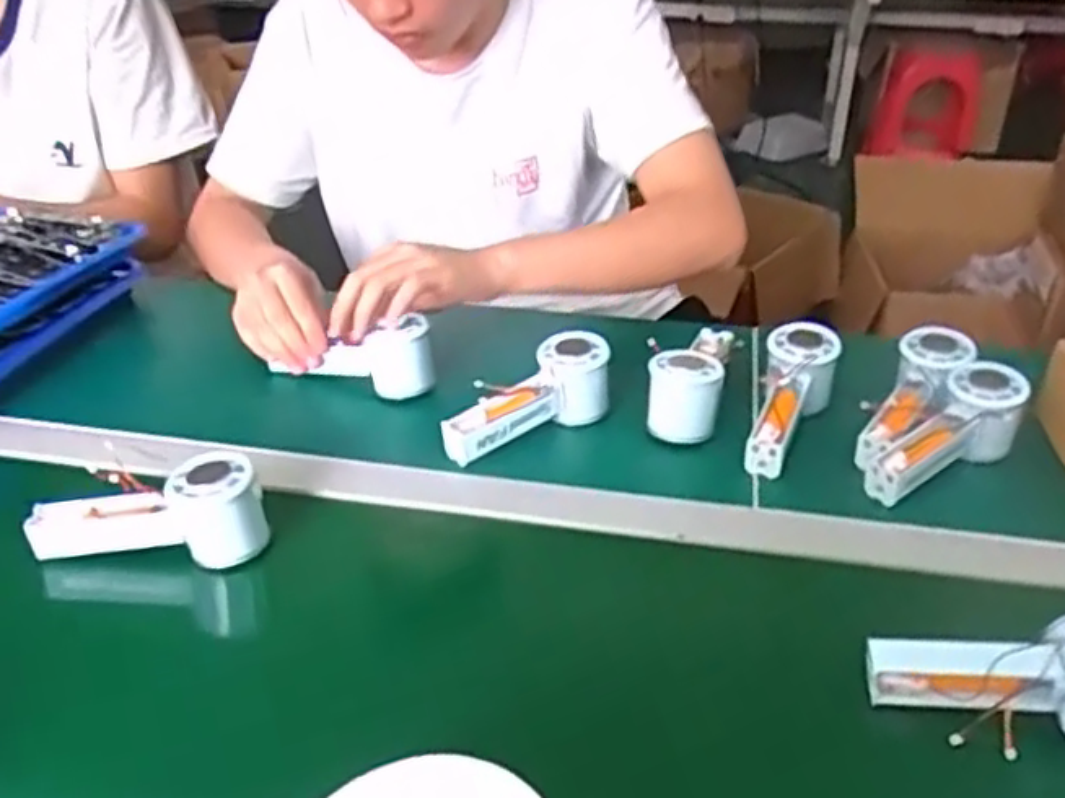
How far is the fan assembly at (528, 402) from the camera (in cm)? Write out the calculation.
Edges: (440, 424), (609, 367)
True size ≈ 14.3 cm
Apparent size = √((609 − 440)² + (424 − 367)²) = 178 px
Focal length ≈ 970 px
Distance from the camera = focal length × true size ÷ apparent size = 970 × 14.3 ÷ 178 = 77.9 cm
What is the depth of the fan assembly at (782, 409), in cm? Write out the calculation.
Edges: (807, 321), (774, 479)
True size ≈ 12.8 cm
Apparent size = √((807 − 774)² + (479 − 321)²) = 161 px
Distance from the camera = focal length × true size ÷ apparent size = 970 × 12.8 ÷ 161 = 77.1 cm
